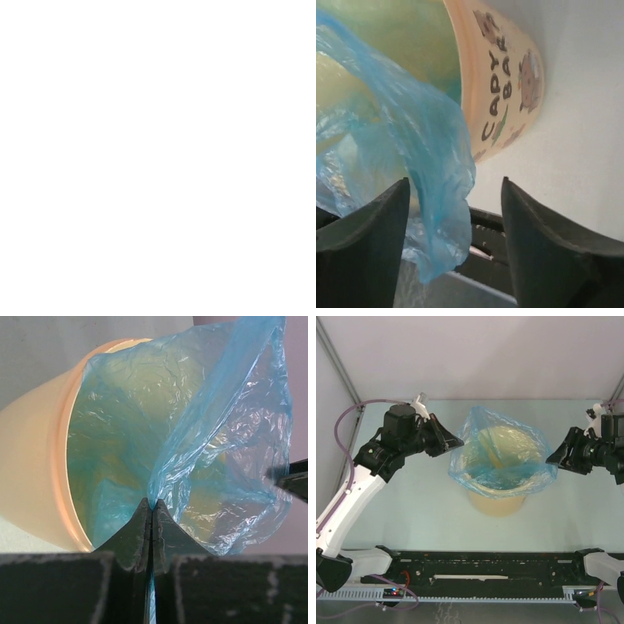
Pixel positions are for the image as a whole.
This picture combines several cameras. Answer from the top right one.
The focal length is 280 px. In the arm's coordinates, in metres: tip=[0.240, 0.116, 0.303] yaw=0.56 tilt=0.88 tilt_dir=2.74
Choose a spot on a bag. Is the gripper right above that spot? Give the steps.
Bag: at (421, 128)
Spot straight below the gripper: (576, 130)
Offset right in the image ≈ -0.014 m
Offset up in the image ≈ 0.031 m
Image right, in the arm's axes = (cos(yaw), sin(yaw)) = (cos(0.56), sin(0.56)) = (0.847, 0.531)
Image up, in the arm's axes = (-sin(yaw), cos(yaw)) = (-0.531, 0.847)
Move = offset right · image right + offset up · image up = -0.014 · (0.847, 0.531) + 0.031 · (-0.531, 0.847) = (-0.028, 0.019) m
New position = tip + move = (0.240, 0.116) + (-0.028, 0.019) = (0.212, 0.135) m
Length of the move = √((-0.028)² + 0.019²) = 0.034 m
Lined up (within 0.02 m)? 0.034 ≥ 0.02, so no
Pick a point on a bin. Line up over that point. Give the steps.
Bin: at (503, 82)
Spot straight below the gripper: (576, 130)
Offset right in the image ≈ -0.029 m
Offset up in the image ≈ 0.059 m
Image right, in the arm's axes = (cos(yaw), sin(yaw)) = (cos(0.56), sin(0.56)) = (0.847, 0.531)
Image up, in the arm's axes = (-sin(yaw), cos(yaw)) = (-0.531, 0.847)
Move = offset right · image right + offset up · image up = -0.029 · (0.847, 0.531) + 0.059 · (-0.531, 0.847) = (-0.056, 0.035) m
New position = tip + move = (0.240, 0.116) + (-0.056, 0.035) = (0.184, 0.151) m
Length of the move = √((-0.056)² + 0.035²) = 0.066 m
Lined up before the move (within 0.02 m)? 0.066 ≥ 0.02, so no
